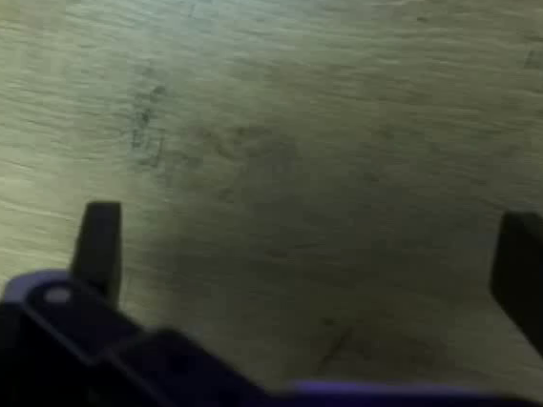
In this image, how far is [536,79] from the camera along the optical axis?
0.856ft

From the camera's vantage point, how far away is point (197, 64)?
0.257 meters

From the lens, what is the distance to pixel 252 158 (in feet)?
0.878

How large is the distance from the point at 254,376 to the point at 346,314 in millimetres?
47

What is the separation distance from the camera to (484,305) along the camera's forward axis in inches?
11.29

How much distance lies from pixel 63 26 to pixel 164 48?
1.54 inches

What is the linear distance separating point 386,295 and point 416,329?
1.9cm

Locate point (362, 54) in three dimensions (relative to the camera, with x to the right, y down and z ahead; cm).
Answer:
(3.2, -5.4, 25.7)

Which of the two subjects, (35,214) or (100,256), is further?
(35,214)

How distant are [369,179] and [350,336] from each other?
0.065 m

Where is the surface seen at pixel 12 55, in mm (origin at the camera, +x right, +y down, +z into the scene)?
(-99, -57, 254)

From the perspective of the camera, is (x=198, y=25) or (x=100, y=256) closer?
(x=100, y=256)

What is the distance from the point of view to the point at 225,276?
0.282m

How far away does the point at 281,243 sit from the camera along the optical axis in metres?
0.278

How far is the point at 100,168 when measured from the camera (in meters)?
0.268

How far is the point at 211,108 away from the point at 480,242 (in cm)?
11.3

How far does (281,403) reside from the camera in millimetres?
87

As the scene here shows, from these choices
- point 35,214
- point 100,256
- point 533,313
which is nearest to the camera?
point 100,256

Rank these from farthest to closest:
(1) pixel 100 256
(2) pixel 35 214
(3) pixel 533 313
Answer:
1. (2) pixel 35 214
2. (3) pixel 533 313
3. (1) pixel 100 256

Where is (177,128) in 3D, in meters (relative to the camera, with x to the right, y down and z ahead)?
(-0.036, -0.029, 0.264)

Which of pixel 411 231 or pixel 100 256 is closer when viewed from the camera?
pixel 100 256

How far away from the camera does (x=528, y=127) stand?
0.266m

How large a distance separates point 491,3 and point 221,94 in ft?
0.322
